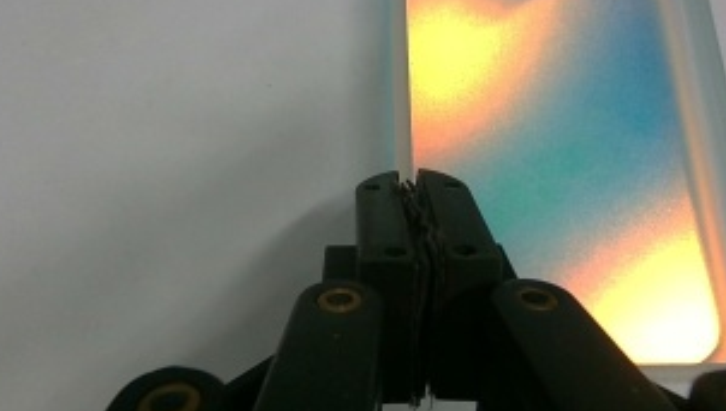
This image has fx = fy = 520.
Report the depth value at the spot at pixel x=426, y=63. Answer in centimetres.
I'd say 14 centimeters.

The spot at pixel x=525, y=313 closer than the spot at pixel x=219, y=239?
Yes

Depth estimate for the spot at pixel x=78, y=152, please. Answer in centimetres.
I'd say 13 centimeters.

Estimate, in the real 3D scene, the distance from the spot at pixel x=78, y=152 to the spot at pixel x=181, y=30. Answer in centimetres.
Roughly 4 centimeters in a straight line.

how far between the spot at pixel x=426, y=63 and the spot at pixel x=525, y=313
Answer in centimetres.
Straight line: 8 centimeters.

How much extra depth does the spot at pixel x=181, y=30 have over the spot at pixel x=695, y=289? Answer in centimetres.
Estimated 3 centimeters.

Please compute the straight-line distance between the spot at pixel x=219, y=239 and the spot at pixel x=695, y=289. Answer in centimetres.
Just about 11 centimeters.

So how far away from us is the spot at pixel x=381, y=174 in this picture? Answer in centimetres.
It's 13 centimeters away.

